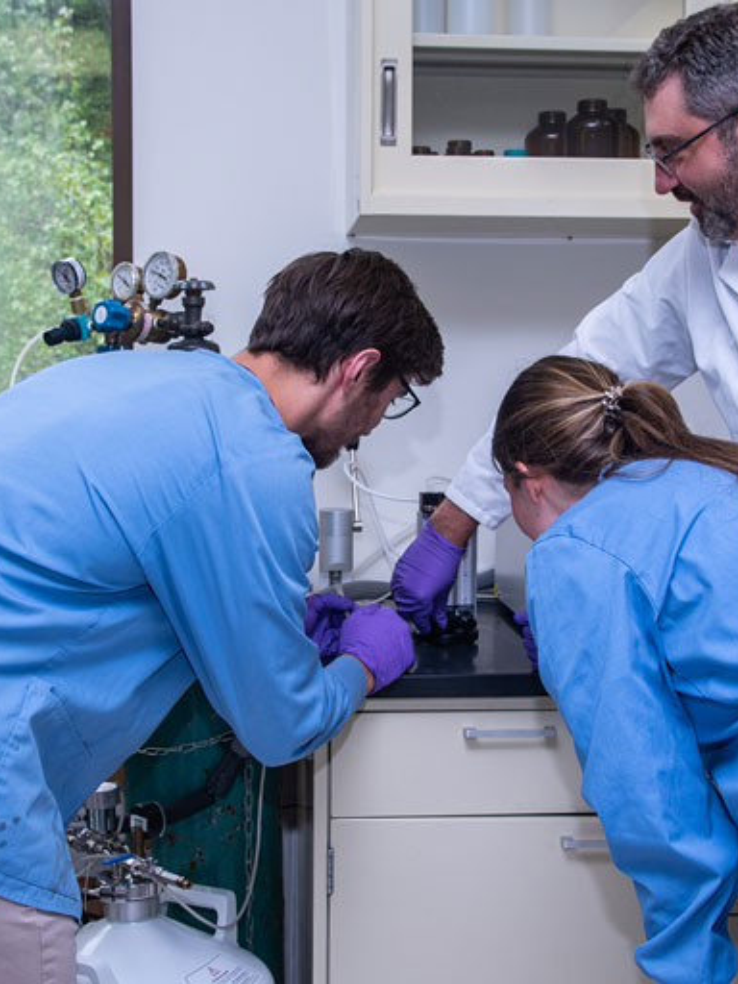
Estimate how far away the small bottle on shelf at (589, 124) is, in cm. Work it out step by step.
Edge pixels: (591, 98), (591, 158)
Actual size ≈ 9.9 cm
Size in pixels = 158 − 98 = 60 px
Focal length ≈ 1100 px
Distance = focal length × actual size ÷ size in pixels = 1100 × 9.9 ÷ 60 = 181.5 cm
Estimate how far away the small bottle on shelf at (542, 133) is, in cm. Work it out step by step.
Edge pixels: (545, 110), (545, 157)
Actual size ≈ 7.8 cm
Size in pixels = 157 − 110 = 47 px
Distance = focal length × actual size ÷ size in pixels = 1100 × 7.8 ÷ 47 = 182.6 cm
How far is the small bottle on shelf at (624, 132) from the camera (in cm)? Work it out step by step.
Edge pixels: (620, 107), (631, 158)
Actual size ≈ 8.6 cm
Size in pixels = √((631 − 620)² + (158 − 107)²) = 52 px
Distance = focal length × actual size ÷ size in pixels = 1100 × 8.6 ÷ 52 = 181.9 cm
